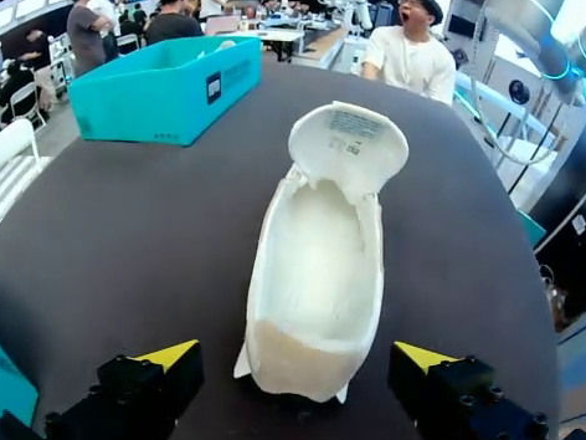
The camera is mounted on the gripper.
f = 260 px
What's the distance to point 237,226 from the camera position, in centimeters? Close to 29.6 cm.
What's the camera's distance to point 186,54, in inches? Looks like 23.7 in.
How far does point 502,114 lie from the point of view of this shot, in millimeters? 2855 mm from the camera.
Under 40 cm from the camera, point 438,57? no
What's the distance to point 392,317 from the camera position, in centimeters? Somewhere near 23.7 cm.
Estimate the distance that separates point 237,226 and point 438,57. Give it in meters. Close to 1.210 m.
